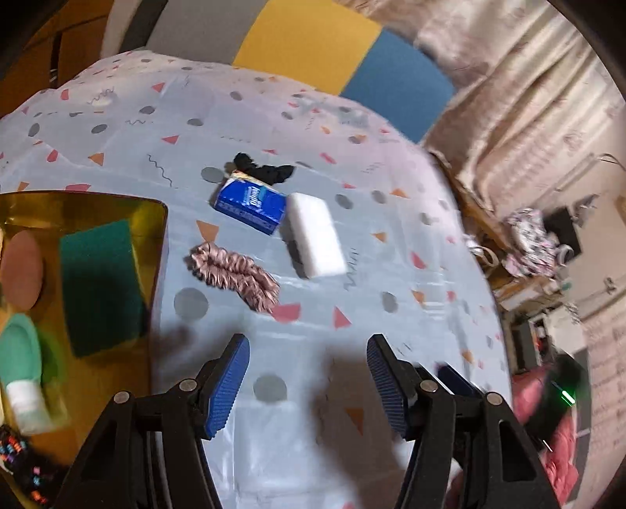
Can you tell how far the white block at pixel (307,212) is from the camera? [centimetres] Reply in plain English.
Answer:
The camera is separated from the white block at pixel (307,212) by 25.6 cm.
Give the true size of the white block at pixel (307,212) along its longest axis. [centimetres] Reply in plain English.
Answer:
Taking its longest dimension, the white block at pixel (307,212) measures about 9.5 cm.
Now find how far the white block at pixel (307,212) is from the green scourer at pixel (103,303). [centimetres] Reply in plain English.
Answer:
The green scourer at pixel (103,303) and the white block at pixel (307,212) are 21.4 cm apart.
